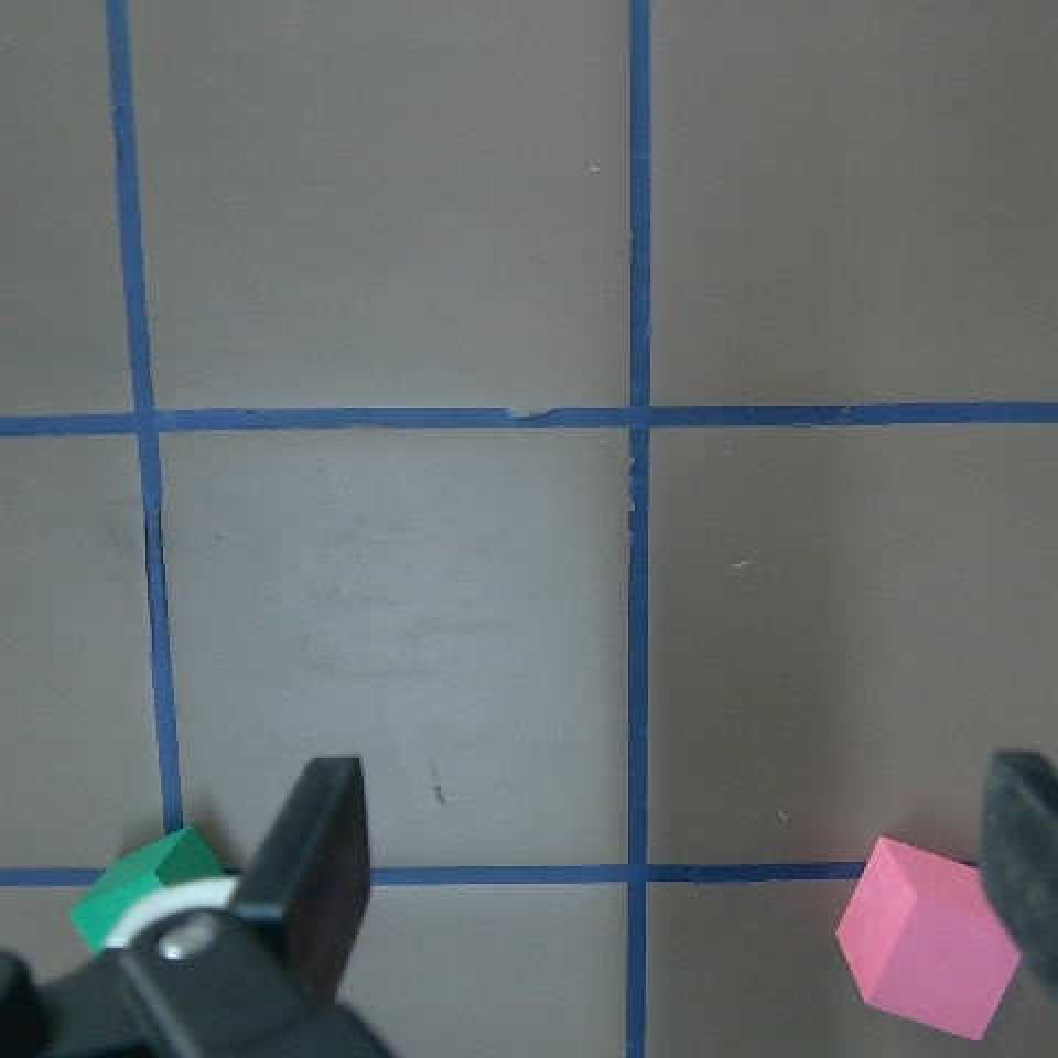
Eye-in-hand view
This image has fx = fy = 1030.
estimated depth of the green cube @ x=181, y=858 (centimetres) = 51
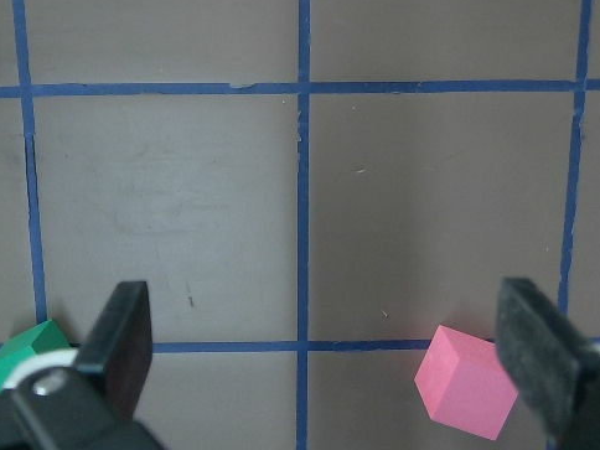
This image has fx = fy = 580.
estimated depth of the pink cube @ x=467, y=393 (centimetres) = 47
